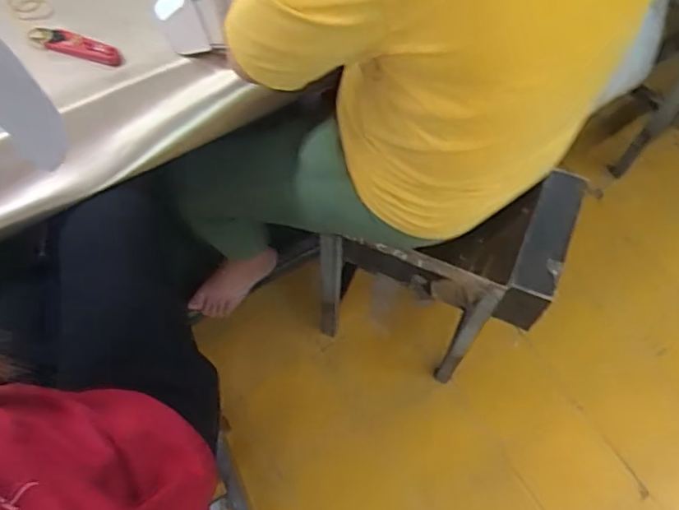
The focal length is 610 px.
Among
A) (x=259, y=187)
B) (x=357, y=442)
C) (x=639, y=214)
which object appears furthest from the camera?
(x=639, y=214)

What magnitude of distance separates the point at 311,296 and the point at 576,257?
0.593m

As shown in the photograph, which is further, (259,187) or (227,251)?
(227,251)

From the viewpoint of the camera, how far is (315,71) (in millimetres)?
607

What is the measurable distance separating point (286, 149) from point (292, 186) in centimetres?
10.2

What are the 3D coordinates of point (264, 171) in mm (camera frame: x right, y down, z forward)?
(-109, -121, 877)

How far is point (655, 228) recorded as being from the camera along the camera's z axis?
1445mm

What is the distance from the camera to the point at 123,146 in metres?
0.696

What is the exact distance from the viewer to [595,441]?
1212 millimetres

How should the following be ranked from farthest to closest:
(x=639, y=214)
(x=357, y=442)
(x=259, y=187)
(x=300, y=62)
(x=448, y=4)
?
1. (x=639, y=214)
2. (x=357, y=442)
3. (x=259, y=187)
4. (x=300, y=62)
5. (x=448, y=4)

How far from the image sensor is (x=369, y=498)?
118.7 cm

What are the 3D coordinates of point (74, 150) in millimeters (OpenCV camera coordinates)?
(-295, -116, 674)

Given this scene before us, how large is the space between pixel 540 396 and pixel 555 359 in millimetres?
85

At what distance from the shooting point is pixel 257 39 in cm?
59.3

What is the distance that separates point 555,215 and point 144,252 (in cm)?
69.3

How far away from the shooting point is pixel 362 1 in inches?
20.08

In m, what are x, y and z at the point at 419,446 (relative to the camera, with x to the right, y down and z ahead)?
(0.162, 0.386, 1.221)

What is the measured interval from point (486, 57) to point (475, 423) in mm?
879

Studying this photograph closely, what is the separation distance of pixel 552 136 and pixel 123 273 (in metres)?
0.702

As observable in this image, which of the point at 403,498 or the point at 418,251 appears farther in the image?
the point at 403,498

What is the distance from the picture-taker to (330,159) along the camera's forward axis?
0.785 metres

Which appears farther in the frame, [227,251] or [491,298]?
[227,251]

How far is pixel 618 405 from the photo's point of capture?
4.053 feet
